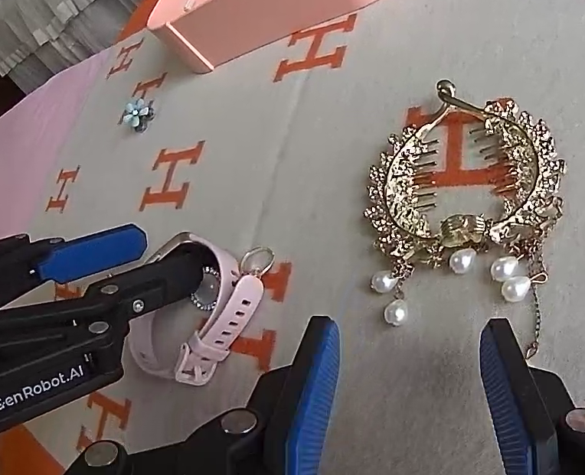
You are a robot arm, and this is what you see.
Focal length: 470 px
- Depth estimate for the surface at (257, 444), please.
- approx. 3.2 in
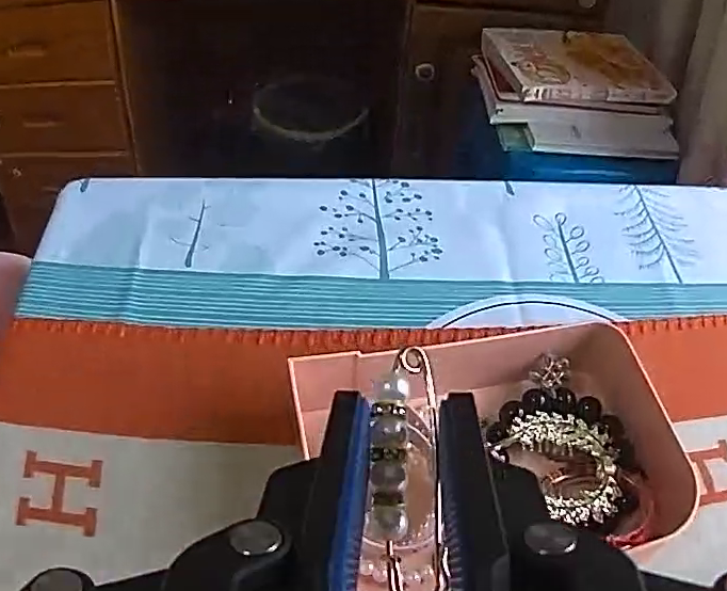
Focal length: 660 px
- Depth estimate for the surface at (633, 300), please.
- approx. 16.2 in
